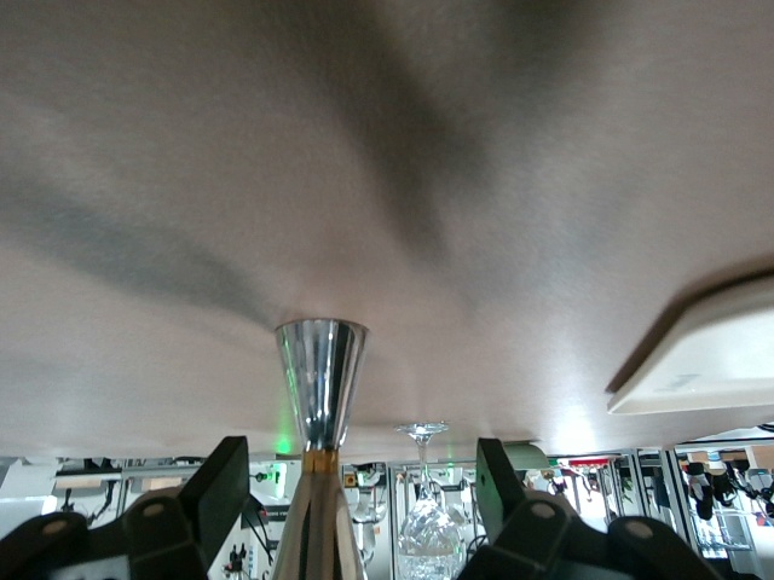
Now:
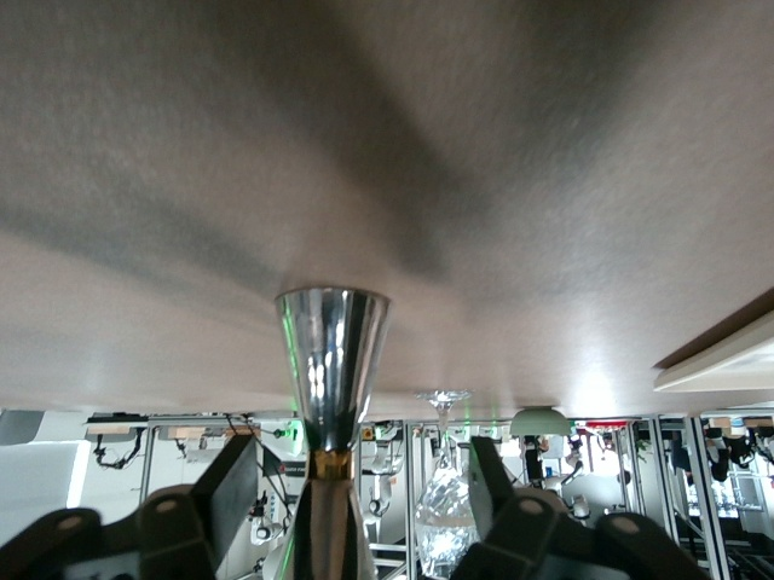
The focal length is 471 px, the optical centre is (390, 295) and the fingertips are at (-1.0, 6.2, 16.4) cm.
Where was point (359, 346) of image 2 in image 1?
[343, 366]
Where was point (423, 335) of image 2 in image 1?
[400, 360]
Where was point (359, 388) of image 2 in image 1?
[344, 399]
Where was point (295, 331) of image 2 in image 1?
[292, 355]
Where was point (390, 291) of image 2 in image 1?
[369, 318]
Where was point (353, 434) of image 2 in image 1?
[338, 439]
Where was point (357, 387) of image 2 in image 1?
[342, 398]
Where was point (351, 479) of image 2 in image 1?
[338, 478]
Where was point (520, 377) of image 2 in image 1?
[494, 406]
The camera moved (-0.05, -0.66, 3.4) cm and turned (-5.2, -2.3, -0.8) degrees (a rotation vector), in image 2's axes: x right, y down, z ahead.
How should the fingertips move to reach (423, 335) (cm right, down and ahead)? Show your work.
Match in image 1: (400, 360)
Lens distortion: small
With the camera's turn undone = (400, 360) rotated by (5.2, 2.3, 0.8) degrees = (418, 317)
Parallax in y = 317 - 335 = -18 px
Pixels from centre = 317 - 295 = 22 px
Depth = (focal length · move down - pixels from centre · move ahead) / parallax = (471 · (-0.66) - 22 · 3.4) / (-18) = (-310.86 - 74.8) / (-18) = -385.66 / (-18) = 21.4 cm
Right of the camera = (x - centre x) · depth / focal length = (423 - 390) · 21.4 / 471 = 1.5 cm
Down from the camera = (y - centre y) · depth / focal length = (335 - 295) · 21.4 / 471 = 1.8 cm
From the fingertips = (right, down, depth) - fingertips = (1.5, 1.8, 21.4) - (-1.0, 6.2, 16.4) = (2.5, -4.4, 5.0) cm
If I closed now, would that point be between the fingertips? no
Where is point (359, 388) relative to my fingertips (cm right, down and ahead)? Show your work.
Match in image 1: (344, 399)
Lens distortion: small
With the camera's turn undone = (344, 399) rotated by (5.2, 2.3, 0.8) degrees = (362, 354)
Parallax in y = 354 - 388 = -34 px
Pixels from centre = 354 - 295 = 59 px
Depth = (focal length · move down - pixels from centre · move ahead) / parallax = (471 · (-0.66) - 59 · 3.4) / (-34) = (-310.86 - 200.6) / (-34) = -511.46 / (-34) = 15.0 cm
Right of the camera = (x - centre x) · depth / focal length = (359 - 390) · 15.0 / 471 = -1.0 cm
Down from the camera = (y - centre y) · depth / focal length = (388 - 295) · 15.0 / 471 = 3.0 cm
From the fingertips = (right, down, depth) - fingertips = (-1.0, 3.0, 15.0) - (-1.0, 6.2, 16.4) = (0.0, -3.2, -1.4) cm
If I closed now, would that point be between the fingertips? no
